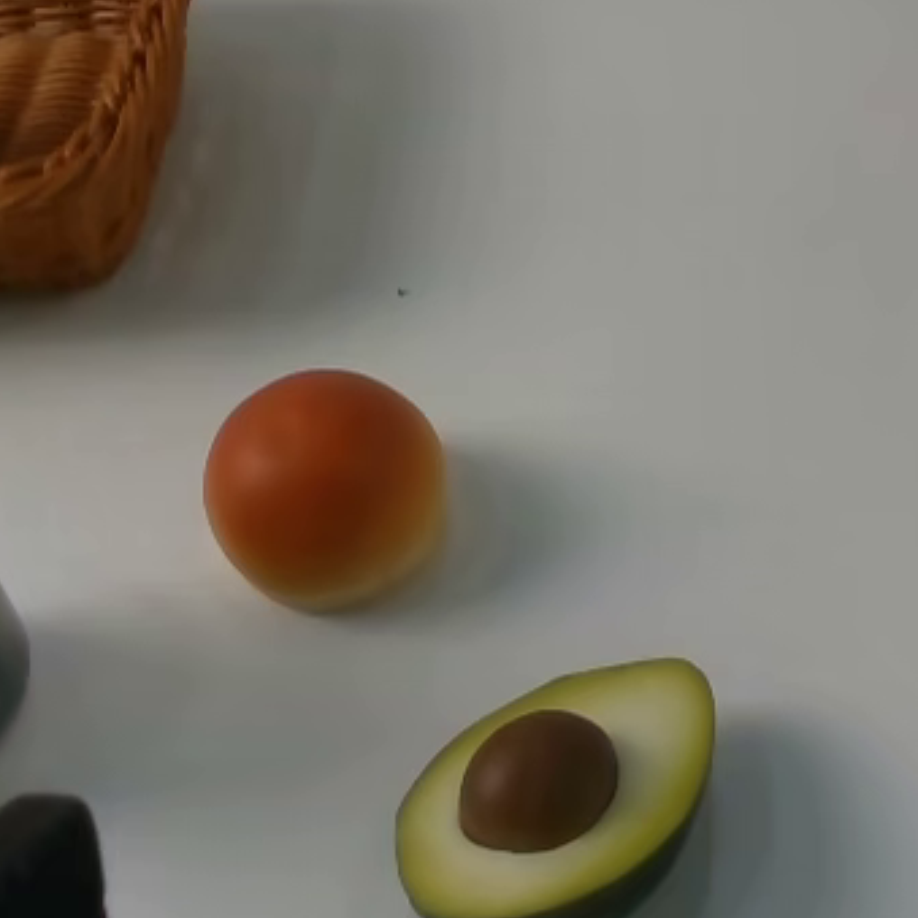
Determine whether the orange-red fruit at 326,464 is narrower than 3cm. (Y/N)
N
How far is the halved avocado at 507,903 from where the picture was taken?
roughly 35.4cm
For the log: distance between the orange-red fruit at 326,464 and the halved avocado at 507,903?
roughly 12.6cm
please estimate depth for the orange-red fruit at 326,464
roughly 42.2cm
